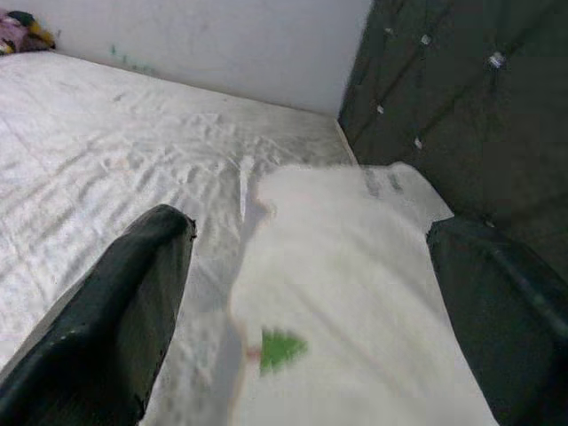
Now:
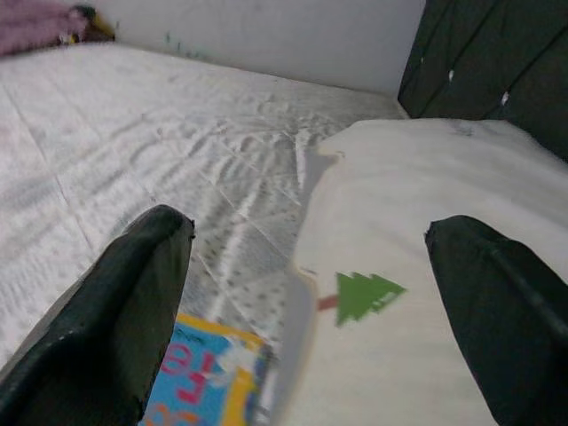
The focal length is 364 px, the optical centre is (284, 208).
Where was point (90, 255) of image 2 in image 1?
[44, 303]
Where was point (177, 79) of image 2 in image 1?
[124, 98]
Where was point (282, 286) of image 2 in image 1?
[221, 324]
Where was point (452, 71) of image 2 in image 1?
[379, 107]
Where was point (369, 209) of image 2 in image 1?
[289, 272]
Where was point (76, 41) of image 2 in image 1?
[13, 50]
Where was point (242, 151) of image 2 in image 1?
[189, 183]
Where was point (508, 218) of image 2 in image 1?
[387, 287]
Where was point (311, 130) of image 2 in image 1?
[256, 157]
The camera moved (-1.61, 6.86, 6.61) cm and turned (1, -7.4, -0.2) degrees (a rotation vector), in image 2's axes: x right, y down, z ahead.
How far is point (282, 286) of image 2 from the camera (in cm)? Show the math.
Match in image 1: (221, 324)
Lens distortion: small
Without the rotation = (221, 324) rotated by (-1, 7.4, 0.2) degrees = (268, 329)
Disparity in y = 329 − 286 = 43 px
Pixels from centre = 329 − 208 = 121 px
Depth = (focal length × move down − pixels from centre × move ahead) ÷ disparity = (364 × 6.86 − 121 × 6.61) ÷ 43 = (2497.04 − 799.81) ÷ 43 = 1697.23 ÷ 43 = 39.5 cm
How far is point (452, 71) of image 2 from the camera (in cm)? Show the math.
Match in image 1: (379, 107)
Lens distortion: small
Without the rotation = (379, 107) rotated by (-1, 7.4, 0.2) degrees = (431, 110)
Disparity in y = 110 − 71 = 39 px
Pixels from centre = 110 − 208 = -98 px
Depth = (focal length × move down − pixels from centre × move ahead) ÷ disparity = (364 × 6.86 − (-98) × 6.61) ÷ 39 = (2497.04 − (-647.78)) ÷ 39 = 3144.82 ÷ 39 = 80.6 cm
